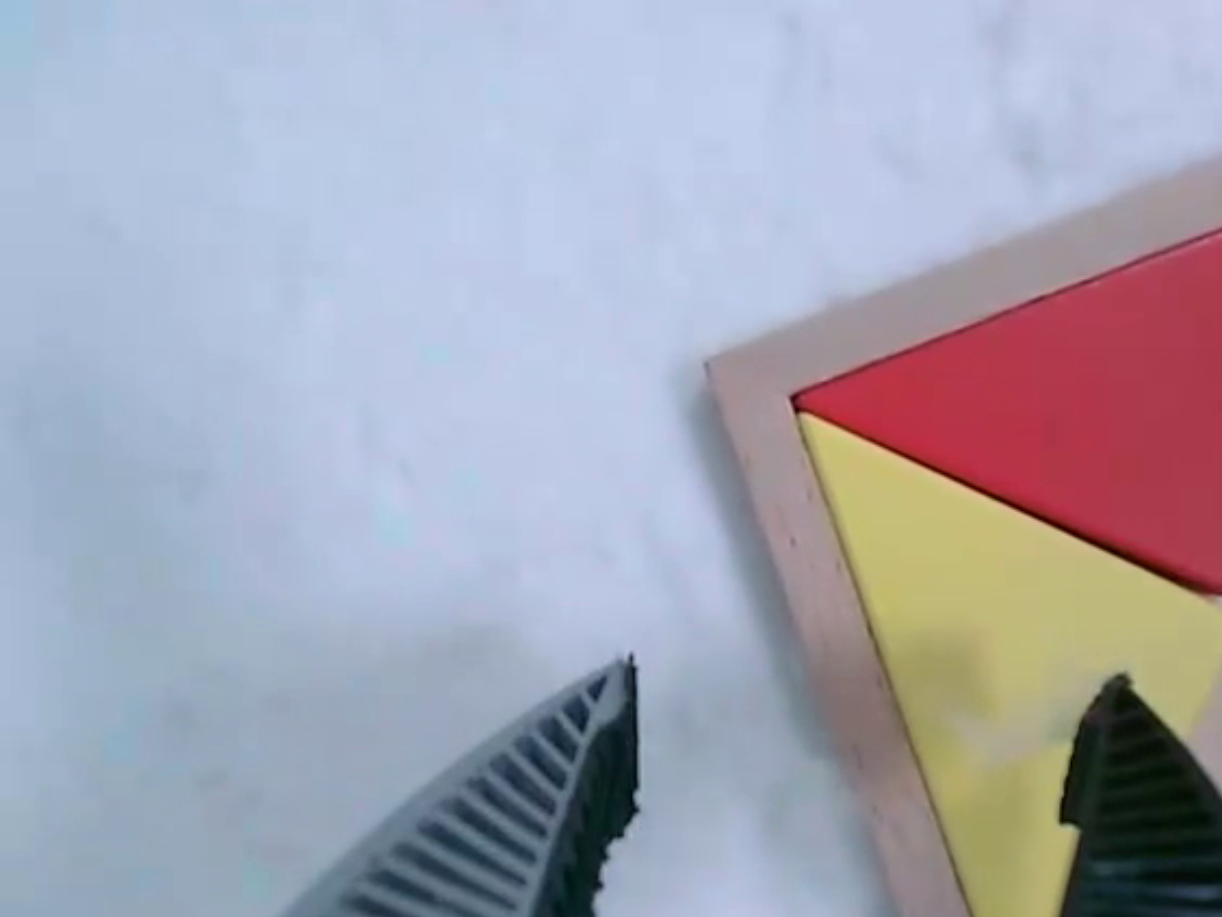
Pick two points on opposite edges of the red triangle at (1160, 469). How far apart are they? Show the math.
True size ≈ 4.6 cm
Endpoints: (1087, 280), (1209, 593)
Size in the image = √((1209 - 1087)² + (593 - 280)²) = 336 px
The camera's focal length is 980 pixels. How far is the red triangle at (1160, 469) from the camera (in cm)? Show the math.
Distance from the camera = focal length · true size / size in the image = 980 · 4.6 / 336 = 13.4 cm
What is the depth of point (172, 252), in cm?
16.3
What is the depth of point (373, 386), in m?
0.158
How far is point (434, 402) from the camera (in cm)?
15.7
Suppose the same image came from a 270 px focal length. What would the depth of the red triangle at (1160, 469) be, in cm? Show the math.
Distance from the camera = focal length · true size / size in the image = 270 · 4.6 / 336 = 3.7 cm
